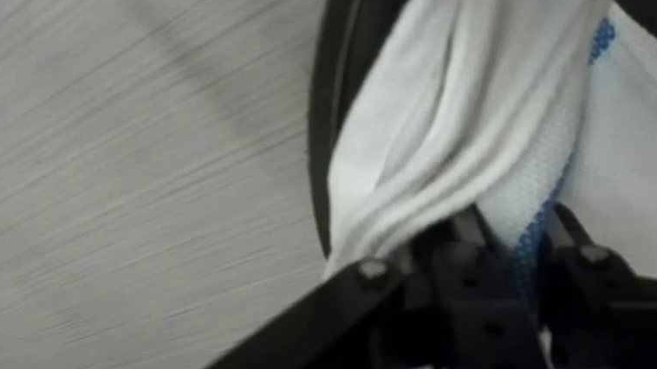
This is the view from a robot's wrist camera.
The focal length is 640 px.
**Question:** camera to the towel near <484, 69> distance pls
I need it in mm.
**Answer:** 145

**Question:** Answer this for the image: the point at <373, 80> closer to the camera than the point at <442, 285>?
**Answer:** nope

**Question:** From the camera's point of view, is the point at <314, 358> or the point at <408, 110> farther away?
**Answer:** point at <408, 110>

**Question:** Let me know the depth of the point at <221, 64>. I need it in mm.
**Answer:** 194

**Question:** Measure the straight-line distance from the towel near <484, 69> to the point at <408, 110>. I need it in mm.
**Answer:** 20

